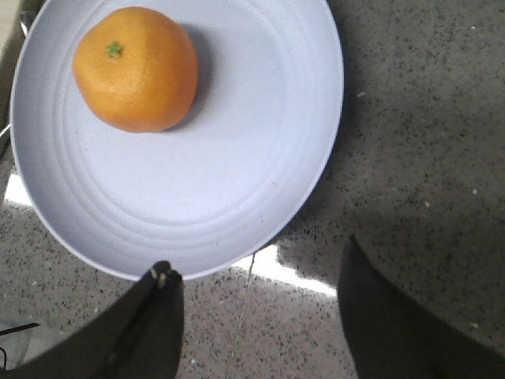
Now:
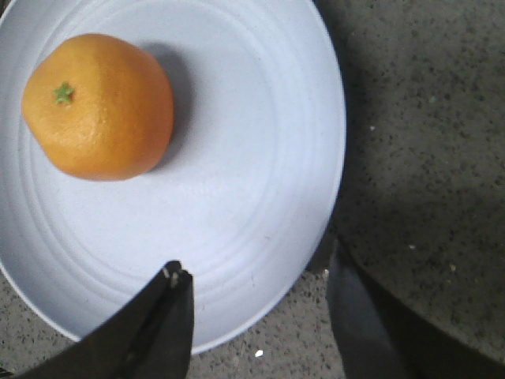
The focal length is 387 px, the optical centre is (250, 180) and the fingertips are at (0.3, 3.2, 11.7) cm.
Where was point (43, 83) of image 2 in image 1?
[96, 42]
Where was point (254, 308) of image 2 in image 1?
[261, 237]
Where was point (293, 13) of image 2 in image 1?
out of view
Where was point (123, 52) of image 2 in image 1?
[164, 20]
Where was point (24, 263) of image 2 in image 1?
[54, 209]
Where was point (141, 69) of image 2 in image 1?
[177, 36]
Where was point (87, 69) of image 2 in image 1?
[134, 31]
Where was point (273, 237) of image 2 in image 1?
[279, 182]
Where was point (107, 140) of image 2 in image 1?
[149, 88]
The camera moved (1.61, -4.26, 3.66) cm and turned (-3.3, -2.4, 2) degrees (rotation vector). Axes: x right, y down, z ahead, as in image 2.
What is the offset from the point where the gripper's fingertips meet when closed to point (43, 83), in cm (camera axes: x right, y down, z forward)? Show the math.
Same point in image 1: (96, 42)
Lens distortion: small
Without the rotation = (96, 42) rotated by (3.3, 2.4, -2) degrees = (106, 24)
Disparity in x = 106 − 43 = 63 px
Pixels from centre = 106 − 250 = -144 px
Depth = (focal length × move right − pixels from centre × move ahead) / disparity = (387 × 1.61 − (-144) × 3.66) / 63 = (623.07 − (-527.04)) / 63 = 1150.11 / 63 = 18.3 cm
Right of the camera ≈ -9.6 cm
Down from the camera ≈ -4.5 cm
Offset = (right, down, depth) − fingertips = (-9.6, -4.5, 18.3) − (0.3, 3.2, 11.7) = (-9.9, -7.7, 6.6) cm
Would the fingertips close on that exact spot? no
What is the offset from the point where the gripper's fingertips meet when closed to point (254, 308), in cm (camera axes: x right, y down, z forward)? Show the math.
Same point in image 1: (261, 237)
Lens distortion: small
Without the rotation = (261, 237) rotated by (3.3, 2.4, -2) degrees = (279, 214)
Disparity in y = 214 − 308 = -94 px
Pixels from centre = 214 − 180 = 34 px
Depth = (focal length × move down − pixels from centre × move ahead) / disparity = (387 × (-4.26) − 34 × 3.66) / (-94) = (-1648.62 − 124.44) / (-94) = -1773.06 / (-94) = 18.9 cm
Right of the camera = (x − centre x) × depth / focal length = (254 − 250) × 18.9 / 387 = 0.2 cm
Down from the camera = (y − centre y) × depth / focal length = (308 − 180) × 18.9 / 387 = 6.3 cm
Offset = (right, down, depth) − fingertips = (0.2, 6.3, 18.9) − (0.3, 3.2, 11.7) = (-0.1, 3.1, 7.2) cm
Would the fingertips close on that exact spot? no
